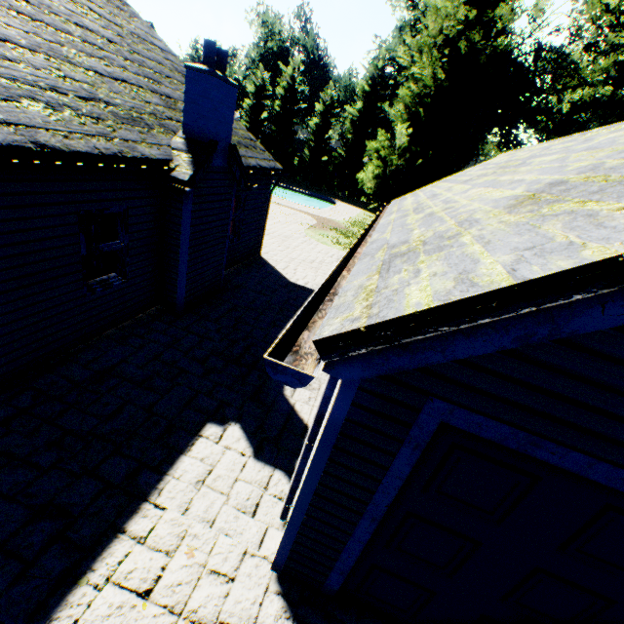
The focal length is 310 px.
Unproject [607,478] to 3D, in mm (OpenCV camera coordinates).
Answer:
(2008, 1128, 2117)

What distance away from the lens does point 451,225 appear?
9.44 feet

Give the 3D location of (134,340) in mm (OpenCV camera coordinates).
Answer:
(-3705, 599, 6496)

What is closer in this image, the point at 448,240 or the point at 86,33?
the point at 448,240

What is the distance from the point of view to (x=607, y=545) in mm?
2383

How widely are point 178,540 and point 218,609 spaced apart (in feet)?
2.75

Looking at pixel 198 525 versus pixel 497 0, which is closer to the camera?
pixel 198 525

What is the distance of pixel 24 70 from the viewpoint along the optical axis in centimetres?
437

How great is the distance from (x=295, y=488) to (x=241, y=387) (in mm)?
2639

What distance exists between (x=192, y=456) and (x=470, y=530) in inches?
144

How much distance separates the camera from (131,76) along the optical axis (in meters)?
6.47

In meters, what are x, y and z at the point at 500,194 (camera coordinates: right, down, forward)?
(2.03, -1.27, 3.36)

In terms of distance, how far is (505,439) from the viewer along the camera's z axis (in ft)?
7.25

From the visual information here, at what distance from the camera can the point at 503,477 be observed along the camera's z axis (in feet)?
7.86

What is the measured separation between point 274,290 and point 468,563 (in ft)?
28.4

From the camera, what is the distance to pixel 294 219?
21.5 m

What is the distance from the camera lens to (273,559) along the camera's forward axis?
3.60 metres

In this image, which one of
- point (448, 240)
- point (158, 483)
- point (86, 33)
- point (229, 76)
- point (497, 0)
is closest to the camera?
point (448, 240)

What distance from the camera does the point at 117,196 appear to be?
5629mm

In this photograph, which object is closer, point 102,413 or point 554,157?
point 554,157

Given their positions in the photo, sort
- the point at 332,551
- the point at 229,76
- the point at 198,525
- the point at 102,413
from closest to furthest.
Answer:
the point at 332,551 < the point at 198,525 < the point at 102,413 < the point at 229,76

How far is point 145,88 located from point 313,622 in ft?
31.2

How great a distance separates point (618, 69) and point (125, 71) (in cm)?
5357
